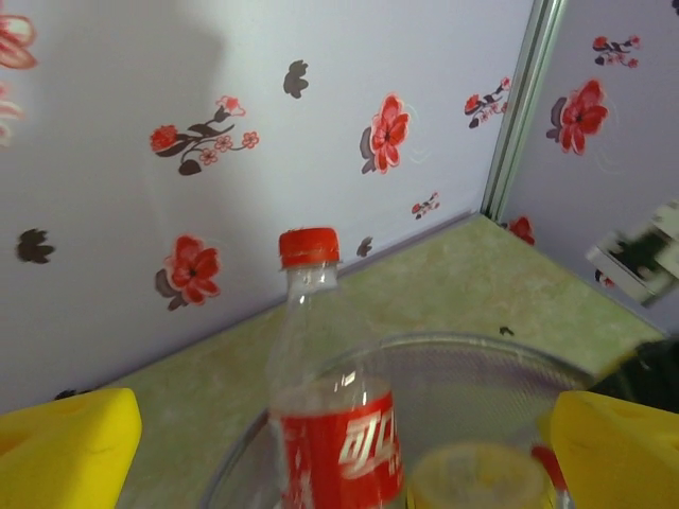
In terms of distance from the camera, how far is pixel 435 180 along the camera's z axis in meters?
0.73

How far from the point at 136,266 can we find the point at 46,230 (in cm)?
10.4

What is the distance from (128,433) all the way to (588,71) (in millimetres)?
754

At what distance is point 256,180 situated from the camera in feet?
1.74

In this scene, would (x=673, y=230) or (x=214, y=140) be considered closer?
(x=673, y=230)

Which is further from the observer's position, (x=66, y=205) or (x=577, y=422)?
(x=66, y=205)

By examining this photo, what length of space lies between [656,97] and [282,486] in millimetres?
679

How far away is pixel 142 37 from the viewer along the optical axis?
379 millimetres

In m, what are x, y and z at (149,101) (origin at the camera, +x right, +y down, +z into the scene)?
(-0.189, -0.152, 0.411)

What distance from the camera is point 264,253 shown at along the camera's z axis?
1.978 ft

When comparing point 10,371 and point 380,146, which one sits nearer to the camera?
point 10,371

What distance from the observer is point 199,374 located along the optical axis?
560 millimetres

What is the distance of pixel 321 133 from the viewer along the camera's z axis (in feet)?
1.79

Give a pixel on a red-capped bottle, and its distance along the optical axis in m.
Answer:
(319, 362), 0.187 m

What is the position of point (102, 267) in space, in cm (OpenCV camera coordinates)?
(-27.3, 1.6, 47.7)

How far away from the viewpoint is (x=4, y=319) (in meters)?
0.45

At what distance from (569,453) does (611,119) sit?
690 mm

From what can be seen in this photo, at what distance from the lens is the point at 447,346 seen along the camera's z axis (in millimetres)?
261
